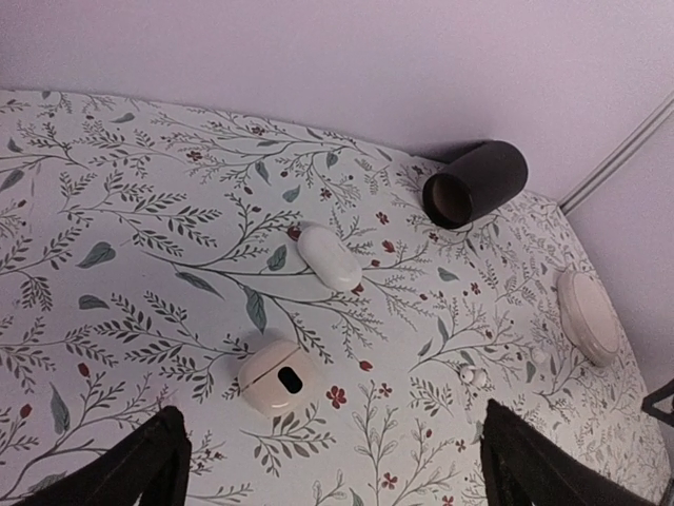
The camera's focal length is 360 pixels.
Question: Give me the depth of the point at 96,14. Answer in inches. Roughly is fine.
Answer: roughly 10 in

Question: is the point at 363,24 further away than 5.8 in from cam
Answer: yep

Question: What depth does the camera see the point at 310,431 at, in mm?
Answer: roughly 231 mm

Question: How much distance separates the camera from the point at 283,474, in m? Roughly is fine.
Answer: roughly 0.20 m

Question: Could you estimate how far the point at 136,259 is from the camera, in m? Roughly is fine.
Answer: roughly 0.24 m

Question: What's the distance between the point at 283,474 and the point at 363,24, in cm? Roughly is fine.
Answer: roughly 42 cm

